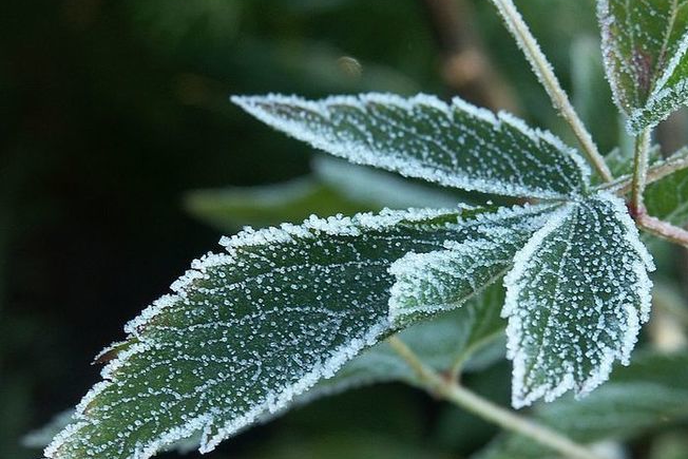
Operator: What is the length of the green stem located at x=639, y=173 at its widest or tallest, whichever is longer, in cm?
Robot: I'd guess 1.4 cm.
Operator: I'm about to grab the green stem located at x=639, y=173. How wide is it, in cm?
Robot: I'd estimate 0.2 cm.
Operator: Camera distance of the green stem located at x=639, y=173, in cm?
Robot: Approximately 22.6 cm.
